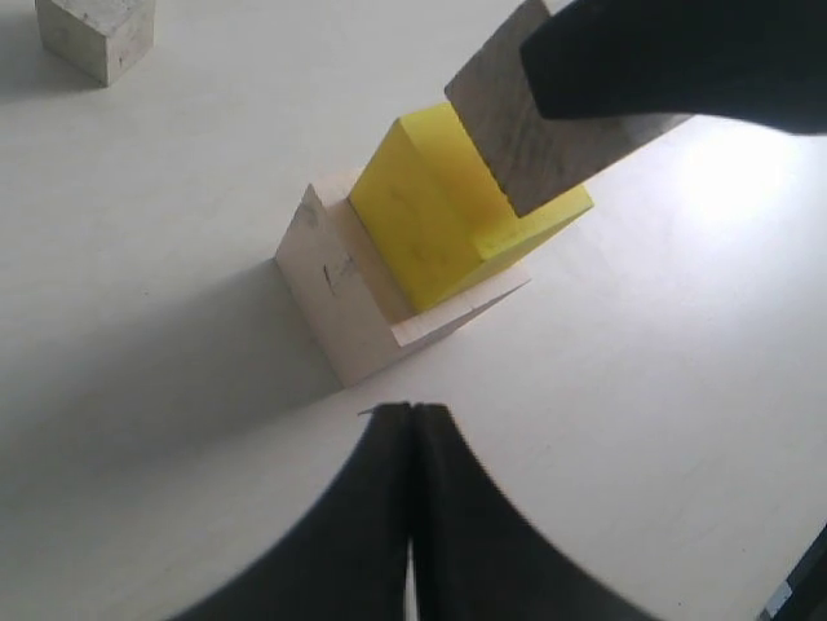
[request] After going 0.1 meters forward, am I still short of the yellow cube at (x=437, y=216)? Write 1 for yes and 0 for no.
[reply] 1
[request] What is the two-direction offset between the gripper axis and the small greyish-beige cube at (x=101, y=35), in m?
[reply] 0.149 meters to the left, then 0.074 meters up
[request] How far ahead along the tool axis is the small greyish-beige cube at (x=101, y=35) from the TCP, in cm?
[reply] 22.7 centimeters
